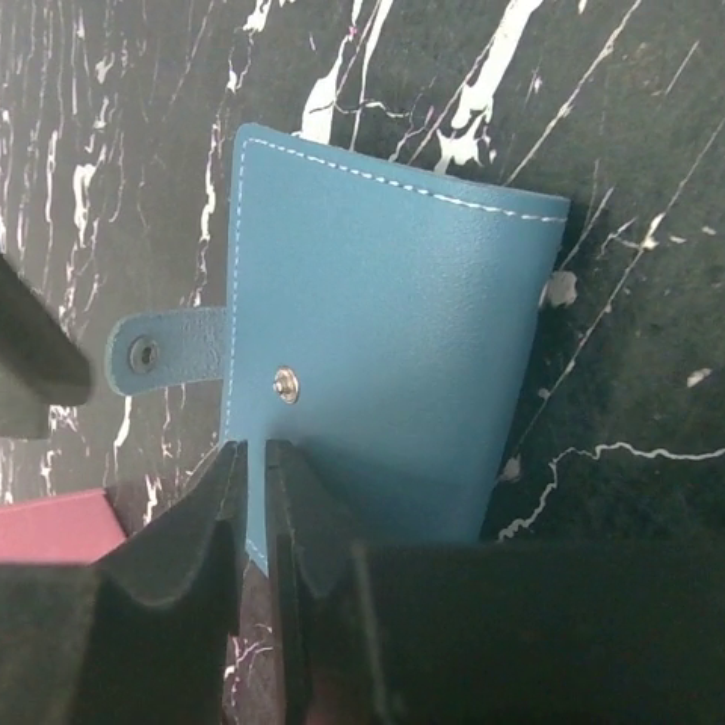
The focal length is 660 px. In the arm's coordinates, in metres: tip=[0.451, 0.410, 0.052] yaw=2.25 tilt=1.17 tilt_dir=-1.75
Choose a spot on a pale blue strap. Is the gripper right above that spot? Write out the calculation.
Pale blue strap: at (163, 351)
Spot straight below the gripper: (267, 441)
Gap right in the picture ≈ -0.022 m
Gap up in the picture ≈ 0.020 m
Picture right, in the arm's axes = (cos(yaw), sin(yaw)) = (cos(2.25), sin(2.25)) = (-0.628, 0.778)
Picture up, in the arm's axes = (-sin(yaw), cos(yaw)) = (-0.778, -0.628)
Move = gap right · picture right + gap up · picture up = -0.022 · (-0.628, 0.778) + 0.020 · (-0.778, -0.628) = (-0.002, -0.030) m
Goal = tip + move = (0.451, 0.410) + (-0.002, -0.030) = (0.449, 0.380) m
Distance to move = √((-0.002)² + (-0.030)²) = 0.030 m
Lined up (within 0.02 m)? 0.030 ≥ 0.02, so no
